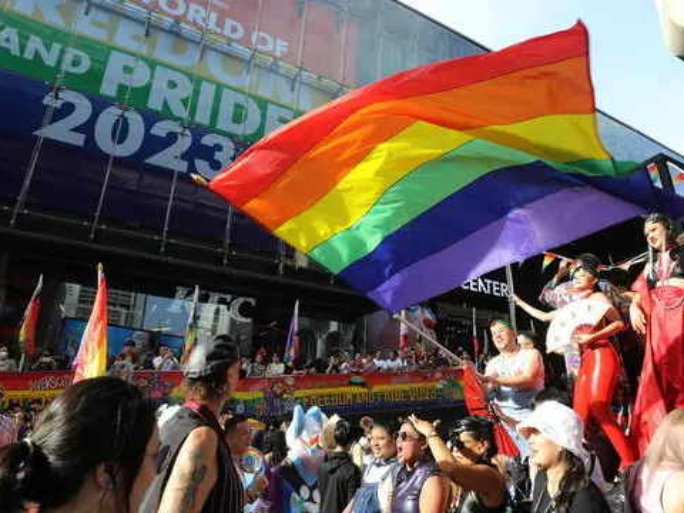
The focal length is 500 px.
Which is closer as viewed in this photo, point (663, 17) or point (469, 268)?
point (663, 17)

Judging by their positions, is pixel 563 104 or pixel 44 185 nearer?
pixel 563 104

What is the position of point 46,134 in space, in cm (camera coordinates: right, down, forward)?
(-950, -391, 1584)

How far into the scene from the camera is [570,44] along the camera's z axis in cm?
369

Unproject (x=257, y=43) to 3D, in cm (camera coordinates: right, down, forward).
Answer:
(-353, -886, 2057)

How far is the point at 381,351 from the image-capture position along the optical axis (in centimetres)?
1843

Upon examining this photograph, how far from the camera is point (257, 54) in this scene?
2037 cm

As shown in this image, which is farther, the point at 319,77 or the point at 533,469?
the point at 319,77

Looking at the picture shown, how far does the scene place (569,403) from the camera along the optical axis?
4015 millimetres

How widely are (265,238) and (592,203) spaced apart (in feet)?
53.1

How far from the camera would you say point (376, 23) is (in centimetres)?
2360

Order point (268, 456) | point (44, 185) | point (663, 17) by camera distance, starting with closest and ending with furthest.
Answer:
point (663, 17) < point (268, 456) < point (44, 185)

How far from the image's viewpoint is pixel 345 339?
65.9ft

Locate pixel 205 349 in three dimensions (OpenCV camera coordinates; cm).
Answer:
(-67, 46, 244)

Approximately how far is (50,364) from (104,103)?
9.45m

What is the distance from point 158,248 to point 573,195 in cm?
1527

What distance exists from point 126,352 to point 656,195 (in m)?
12.3

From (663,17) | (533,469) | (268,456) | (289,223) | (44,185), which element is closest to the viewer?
(663,17)

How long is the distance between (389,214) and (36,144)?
15.7 metres

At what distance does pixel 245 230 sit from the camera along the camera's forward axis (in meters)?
18.7

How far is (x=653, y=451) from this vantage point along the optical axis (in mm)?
2331

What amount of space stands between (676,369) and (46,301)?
16.5 meters

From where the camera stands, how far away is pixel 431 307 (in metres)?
23.1
